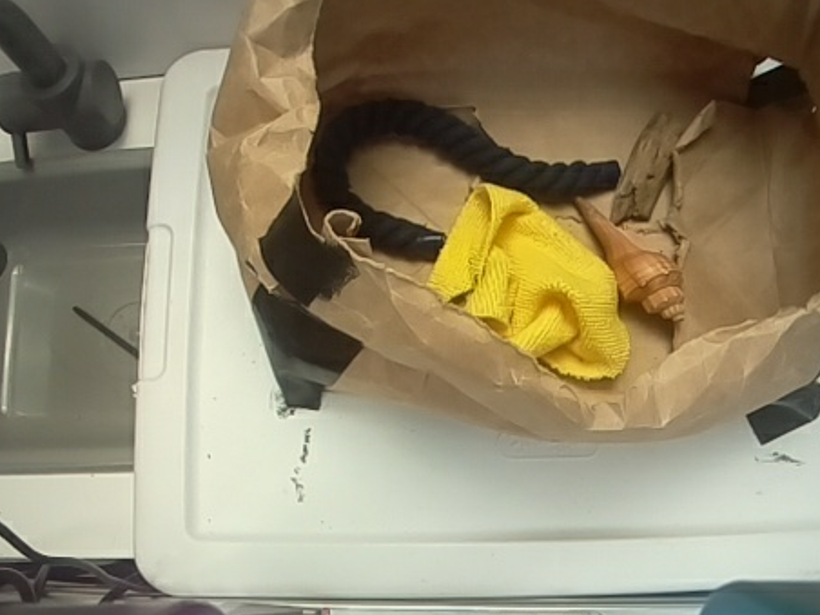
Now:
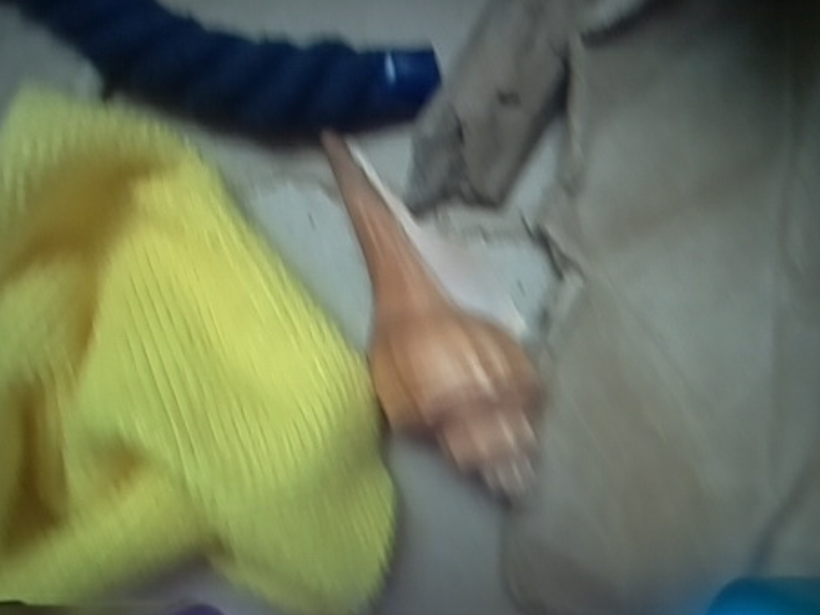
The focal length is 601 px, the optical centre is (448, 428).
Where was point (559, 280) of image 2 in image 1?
[678, 245]
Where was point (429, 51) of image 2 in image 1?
[615, 163]
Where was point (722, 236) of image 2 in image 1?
[743, 221]
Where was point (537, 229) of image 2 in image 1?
[666, 226]
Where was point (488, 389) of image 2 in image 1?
[667, 275]
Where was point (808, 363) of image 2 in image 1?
[789, 268]
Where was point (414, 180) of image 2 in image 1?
[615, 212]
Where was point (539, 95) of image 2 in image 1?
[662, 173]
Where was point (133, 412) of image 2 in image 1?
[557, 282]
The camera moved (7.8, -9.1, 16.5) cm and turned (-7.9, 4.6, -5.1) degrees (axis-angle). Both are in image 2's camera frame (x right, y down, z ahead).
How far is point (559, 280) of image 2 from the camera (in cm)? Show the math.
In image 1: (678, 245)
Lens distortion: small
Without the rotation = (678, 245) rotated by (7.9, -4.6, 5.1) degrees = (653, 177)
Shift in y = 177 − 280 = -103 px
Pixels from centre = 177 − 428 = -251 px
Depth = (focal length × move down − pixels from centre × move ahead) ÷ shift = (601 × (-9.1) − (-251) × 16.5) ÷ (-103) = (-5469.1 − (-4141.5)) ÷ (-103) = -1327.6 ÷ (-103) = 12.9 cm
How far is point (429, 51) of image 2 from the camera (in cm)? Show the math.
In image 1: (615, 163)
Lens distortion: too large to triangulate
Depth ≈ 11.6 cm
